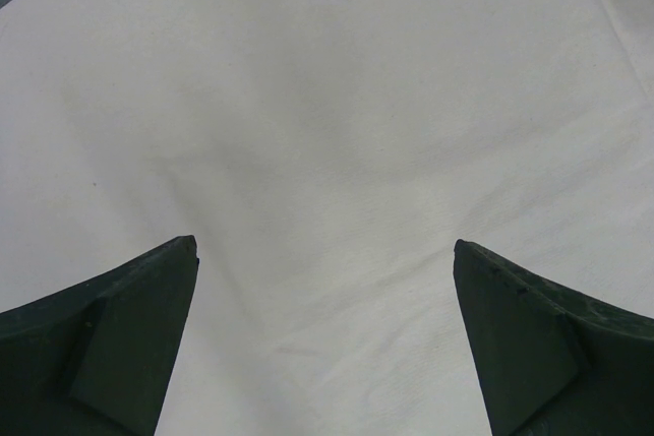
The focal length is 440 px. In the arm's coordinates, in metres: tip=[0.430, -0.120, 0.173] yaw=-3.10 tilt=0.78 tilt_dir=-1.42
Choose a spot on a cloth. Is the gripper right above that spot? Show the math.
Cloth: pixel (328, 101)
Where the gripper would land: (351, 200)
Gap right in the picture ≈ -0.015 m
Gap up in the picture ≈ 0.066 m
Picture right, in the arm's axes = (cos(yaw), sin(yaw)) = (cos(-3.10), sin(-3.10)) = (-0.999, -0.042)
Picture up, in the arm's axes = (-sin(yaw), cos(yaw)) = (0.042, -0.999)
Move = gap right * picture right + gap up * picture up = -0.015 * (-0.999, -0.042) + 0.066 * (0.042, -0.999) = (0.018, -0.065) m
New position = tip + move = (0.430, -0.120) + (0.018, -0.065) = (0.448, -0.185) m
Length of the move = sqrt(0.018^2 + (-0.065)^2) = 0.067 m
Lined up (within 0.02 m)? 0.067 >= 0.02, so no
